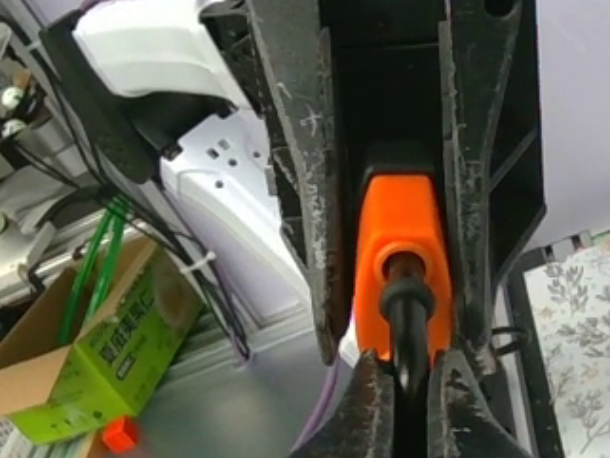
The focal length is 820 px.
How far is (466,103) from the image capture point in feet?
0.604

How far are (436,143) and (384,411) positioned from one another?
0.132 m

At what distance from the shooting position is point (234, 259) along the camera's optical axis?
90.2 centimetres

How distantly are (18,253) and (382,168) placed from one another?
1.324m

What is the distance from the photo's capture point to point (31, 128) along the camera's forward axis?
0.827 metres

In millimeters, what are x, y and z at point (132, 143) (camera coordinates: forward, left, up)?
(566, 111, 56)

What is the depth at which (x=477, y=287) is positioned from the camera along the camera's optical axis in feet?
0.560

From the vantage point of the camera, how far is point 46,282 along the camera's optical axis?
4.619 feet

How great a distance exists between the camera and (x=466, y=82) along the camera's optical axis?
0.610ft

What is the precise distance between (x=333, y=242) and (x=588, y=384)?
500 millimetres

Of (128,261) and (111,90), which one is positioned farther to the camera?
(128,261)

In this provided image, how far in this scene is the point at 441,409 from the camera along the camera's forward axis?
0.105 meters

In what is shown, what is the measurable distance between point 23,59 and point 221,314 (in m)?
0.316

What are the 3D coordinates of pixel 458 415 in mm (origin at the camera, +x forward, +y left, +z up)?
(103, -20, -24)

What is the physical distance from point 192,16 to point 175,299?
611mm

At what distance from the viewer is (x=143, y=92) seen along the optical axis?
52.3 centimetres

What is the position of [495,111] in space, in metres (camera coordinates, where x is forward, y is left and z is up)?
(0.184, -0.043, 0.027)

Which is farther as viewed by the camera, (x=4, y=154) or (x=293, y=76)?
(x=4, y=154)

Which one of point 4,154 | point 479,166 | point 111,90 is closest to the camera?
point 479,166

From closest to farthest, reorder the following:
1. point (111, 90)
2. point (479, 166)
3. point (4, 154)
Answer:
point (479, 166) → point (111, 90) → point (4, 154)

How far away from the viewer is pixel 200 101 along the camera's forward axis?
0.588 meters

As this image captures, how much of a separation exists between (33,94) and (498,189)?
66.5cm
